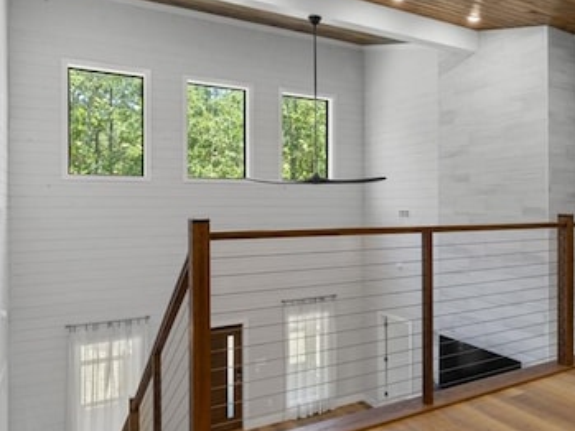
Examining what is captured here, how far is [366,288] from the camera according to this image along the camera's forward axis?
8.15m

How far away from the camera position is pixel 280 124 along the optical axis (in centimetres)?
768

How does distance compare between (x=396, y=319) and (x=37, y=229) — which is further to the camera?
(x=396, y=319)

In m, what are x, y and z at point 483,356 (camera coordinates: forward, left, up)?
(6.13, -2.44, -1.74)

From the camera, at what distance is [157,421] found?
335 cm

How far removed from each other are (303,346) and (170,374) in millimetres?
2004

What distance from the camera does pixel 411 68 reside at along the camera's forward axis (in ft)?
24.3

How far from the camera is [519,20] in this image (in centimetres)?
509

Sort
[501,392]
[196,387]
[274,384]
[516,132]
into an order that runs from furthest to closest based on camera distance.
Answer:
[274,384] > [516,132] > [501,392] > [196,387]

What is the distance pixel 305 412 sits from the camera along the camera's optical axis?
788cm

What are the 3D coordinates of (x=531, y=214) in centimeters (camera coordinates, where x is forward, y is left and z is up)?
(539, -270, 1)

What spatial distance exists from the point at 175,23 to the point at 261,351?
4789mm

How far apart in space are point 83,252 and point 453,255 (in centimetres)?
470

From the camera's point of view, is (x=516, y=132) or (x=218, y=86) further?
(x=218, y=86)

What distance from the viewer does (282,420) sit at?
25.4 feet

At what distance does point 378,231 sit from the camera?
263 cm

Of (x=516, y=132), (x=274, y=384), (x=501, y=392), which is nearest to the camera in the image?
(x=501, y=392)

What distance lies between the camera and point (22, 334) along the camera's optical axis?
253 inches

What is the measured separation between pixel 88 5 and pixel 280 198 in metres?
3.57

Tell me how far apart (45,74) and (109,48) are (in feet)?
2.74

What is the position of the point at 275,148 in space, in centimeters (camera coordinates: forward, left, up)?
(765, 15, 101)

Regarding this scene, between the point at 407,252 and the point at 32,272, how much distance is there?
5084 millimetres

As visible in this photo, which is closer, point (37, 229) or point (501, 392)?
point (501, 392)
